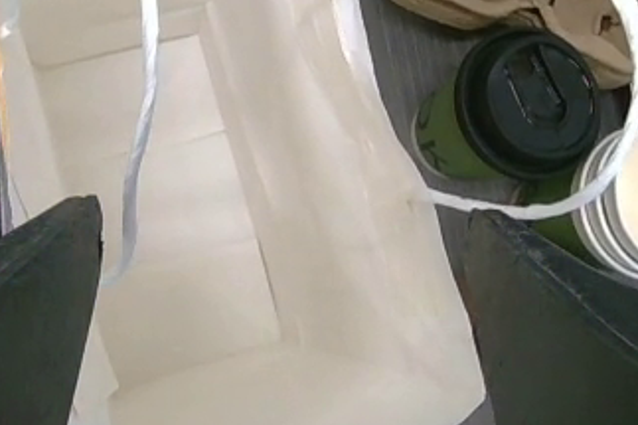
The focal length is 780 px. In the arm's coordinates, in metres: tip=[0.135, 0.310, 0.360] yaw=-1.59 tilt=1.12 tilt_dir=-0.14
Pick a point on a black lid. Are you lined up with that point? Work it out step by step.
Black lid: pixel (530, 119)
Spot straight below the gripper: (150, 283)
Offset right in the picture ≈ 0.194 m
Offset up in the picture ≈ 0.087 m
Picture right, in the arm's axes = (cos(yaw), sin(yaw)) = (cos(-1.59), sin(-1.59)) = (-0.019, -1.000)
Picture up, in the arm's axes = (-sin(yaw), cos(yaw)) = (1.000, -0.019)
Move = offset right × picture right + offset up × picture up = 0.194 × (-0.019, -1.000) + 0.087 × (1.000, -0.019) = (0.083, -0.196) m
New position = tip + move = (0.135, 0.310) + (0.083, -0.196) = (0.218, 0.114) m
Length of the move = √(0.083² + (-0.196)²) = 0.213 m
Lined up (within 0.02 m)? 0.213 ≥ 0.02, so no
